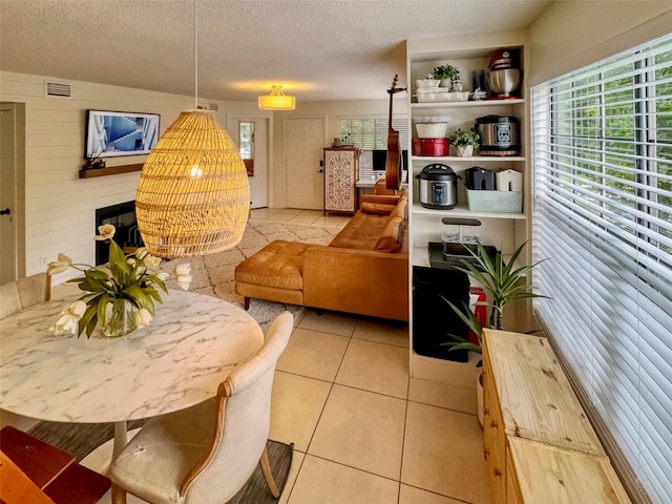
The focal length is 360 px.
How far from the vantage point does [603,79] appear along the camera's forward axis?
1.32m

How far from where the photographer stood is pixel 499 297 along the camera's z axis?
1924mm

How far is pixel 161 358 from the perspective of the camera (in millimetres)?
1389

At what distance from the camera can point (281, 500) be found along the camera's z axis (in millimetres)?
1574

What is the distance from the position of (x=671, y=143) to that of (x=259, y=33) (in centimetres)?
214

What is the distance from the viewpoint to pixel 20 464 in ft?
4.05

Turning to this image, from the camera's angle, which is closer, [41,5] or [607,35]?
[607,35]

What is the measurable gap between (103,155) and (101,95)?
0.69m

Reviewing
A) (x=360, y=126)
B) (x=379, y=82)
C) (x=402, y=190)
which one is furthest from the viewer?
(x=360, y=126)

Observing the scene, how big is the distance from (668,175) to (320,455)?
1781 millimetres

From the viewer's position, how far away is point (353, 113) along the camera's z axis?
730 centimetres

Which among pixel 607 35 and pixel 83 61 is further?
pixel 83 61

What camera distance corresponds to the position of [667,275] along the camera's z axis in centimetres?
96

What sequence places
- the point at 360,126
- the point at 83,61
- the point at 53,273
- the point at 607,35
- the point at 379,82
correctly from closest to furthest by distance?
the point at 607,35, the point at 53,273, the point at 83,61, the point at 379,82, the point at 360,126

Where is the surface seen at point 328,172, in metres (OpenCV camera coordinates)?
(-0.16, -1.60, 7.25)

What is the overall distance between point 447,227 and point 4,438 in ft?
8.22

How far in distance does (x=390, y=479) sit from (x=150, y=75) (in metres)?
4.08

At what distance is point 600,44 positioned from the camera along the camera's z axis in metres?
1.23

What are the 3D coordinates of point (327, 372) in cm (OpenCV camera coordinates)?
(-6, 84, 250)

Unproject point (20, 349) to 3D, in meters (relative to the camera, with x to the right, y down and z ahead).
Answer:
(-1.24, 0.38, 1.41)

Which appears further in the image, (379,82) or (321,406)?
(379,82)

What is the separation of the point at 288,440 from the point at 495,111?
238 cm

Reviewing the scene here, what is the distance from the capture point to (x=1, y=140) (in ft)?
11.3
